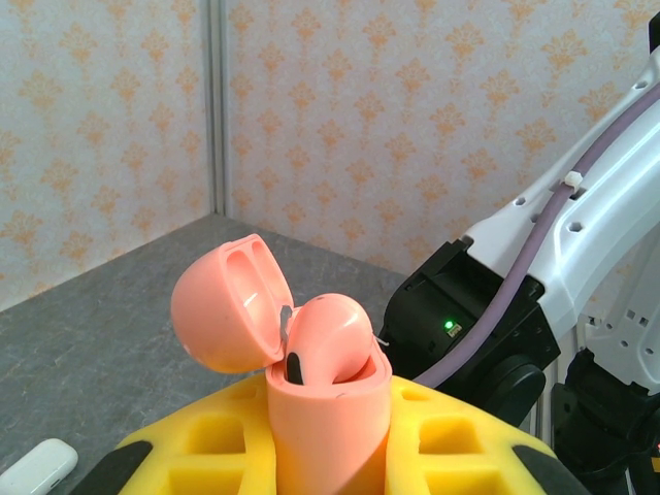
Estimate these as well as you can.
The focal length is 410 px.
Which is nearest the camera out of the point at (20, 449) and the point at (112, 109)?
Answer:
point at (20, 449)
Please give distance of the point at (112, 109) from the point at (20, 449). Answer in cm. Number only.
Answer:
51.5
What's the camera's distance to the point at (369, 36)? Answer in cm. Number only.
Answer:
68.8
